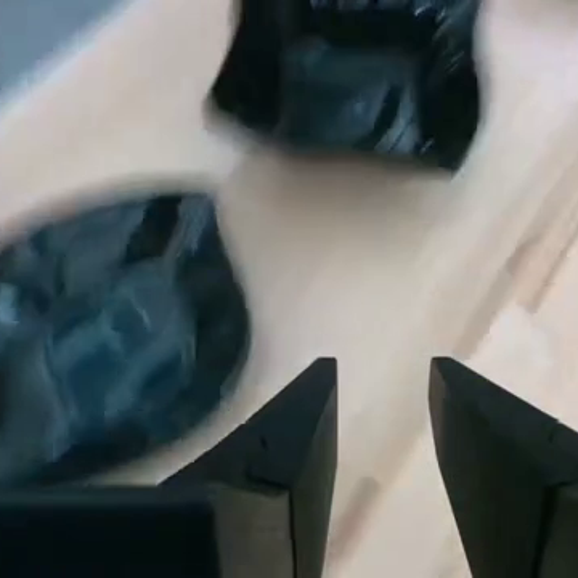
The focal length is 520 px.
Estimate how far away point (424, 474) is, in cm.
30.5
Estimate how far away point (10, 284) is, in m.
0.150
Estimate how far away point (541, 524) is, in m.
0.061
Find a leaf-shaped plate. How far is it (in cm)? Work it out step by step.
Position in the image: (87, 328)
Opposite edges: (46, 221), (118, 463)
Size in pixels = √((118 - 46)² + (463 - 221)²) = 252 px
True size ≈ 7.5 cm
Depth = focal length × true size / size in pixels = 520 × 7.5 / 252 = 15.5 cm
